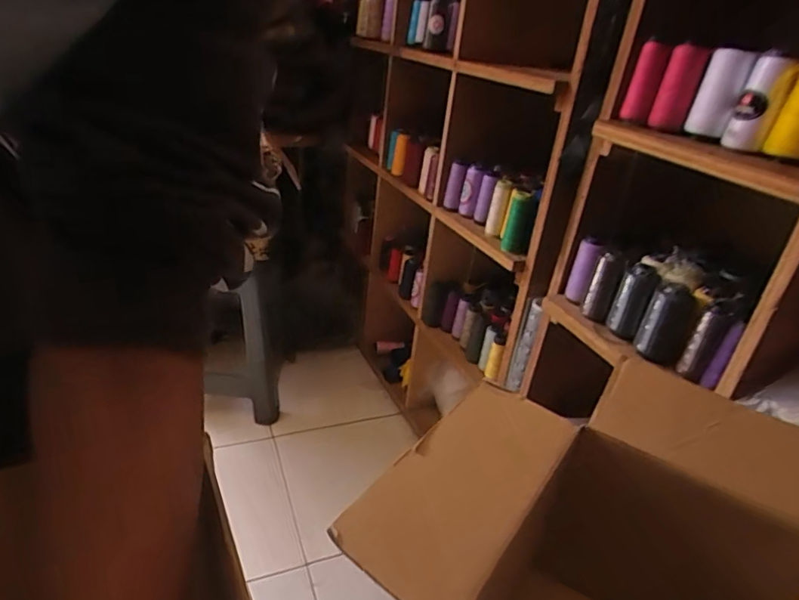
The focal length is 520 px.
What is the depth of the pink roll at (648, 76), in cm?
69.8
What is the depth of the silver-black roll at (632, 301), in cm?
76.1
